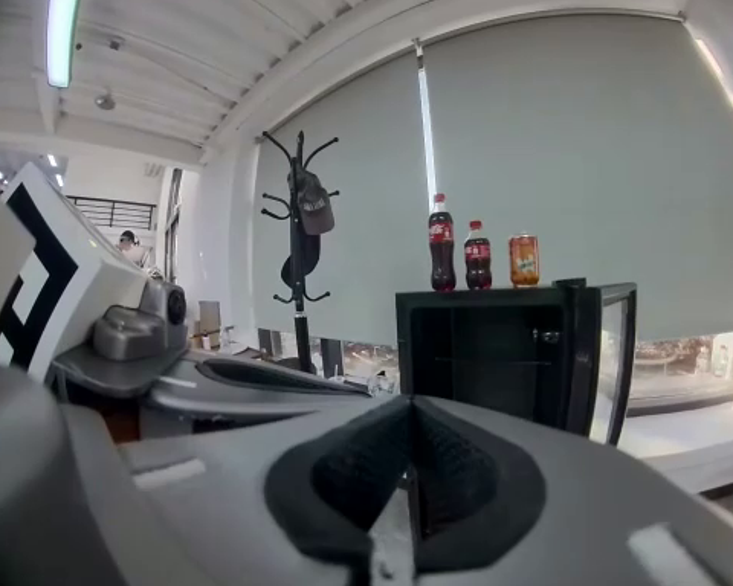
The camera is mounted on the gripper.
Is the fridge at [487, 350] set back farther from the camera than point [402, 197]? (yes/no)
Answer: No.
What distance separates point [588, 96] from the camera? (Unit: cm)
Answer: 51
How much distance lies between the fridge at [487, 350] and point [588, 96], point to point? (Unit: cm)
Answer: 121
Let me know the depth of point [385, 379]. (Unit: cm)
Answer: 123
what is distance of point [393, 81] to the camera
(Unit: cm)
Answer: 112
depth from camera for point [396, 214]
(Unit: cm)
Answer: 115
What's the depth to point [593, 202]? (Unit: cm)
Answer: 60
what's the real distance point [593, 202] to point [483, 354]
(Unit: cm)
Answer: 76
